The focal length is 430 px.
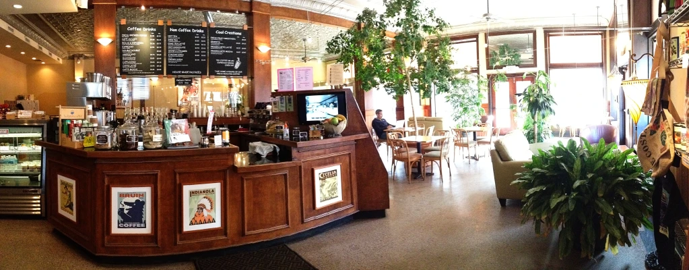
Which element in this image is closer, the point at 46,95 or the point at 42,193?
the point at 42,193

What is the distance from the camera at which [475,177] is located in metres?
7.40

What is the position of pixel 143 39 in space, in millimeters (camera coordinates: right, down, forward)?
(-3416, -1617, 7258)

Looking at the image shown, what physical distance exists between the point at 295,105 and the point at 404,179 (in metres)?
3.18

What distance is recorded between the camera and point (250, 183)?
3883 mm

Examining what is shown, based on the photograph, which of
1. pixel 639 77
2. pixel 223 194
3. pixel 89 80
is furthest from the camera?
pixel 89 80

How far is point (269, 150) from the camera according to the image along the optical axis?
4.54 metres

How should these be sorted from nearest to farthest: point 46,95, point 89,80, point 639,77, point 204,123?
point 639,77 → point 89,80 → point 204,123 → point 46,95

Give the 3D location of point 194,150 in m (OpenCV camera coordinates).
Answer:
(-1.27, 0.13, 3.63)

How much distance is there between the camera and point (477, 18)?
39.3 feet

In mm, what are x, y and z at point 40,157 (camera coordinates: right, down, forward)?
(-3858, 287, 5434)

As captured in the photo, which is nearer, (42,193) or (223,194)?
(223,194)

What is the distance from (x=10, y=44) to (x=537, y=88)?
1130cm

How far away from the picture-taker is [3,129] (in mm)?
5309

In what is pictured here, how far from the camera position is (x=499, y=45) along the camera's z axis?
1338 centimetres

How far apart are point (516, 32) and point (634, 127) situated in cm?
758

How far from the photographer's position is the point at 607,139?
828cm

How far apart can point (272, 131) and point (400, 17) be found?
540 cm

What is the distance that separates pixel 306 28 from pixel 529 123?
5668mm

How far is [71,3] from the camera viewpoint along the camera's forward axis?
6234mm

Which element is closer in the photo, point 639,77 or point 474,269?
point 474,269

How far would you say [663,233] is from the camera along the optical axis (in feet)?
9.45

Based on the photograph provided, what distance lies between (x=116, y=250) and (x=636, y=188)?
13.8ft
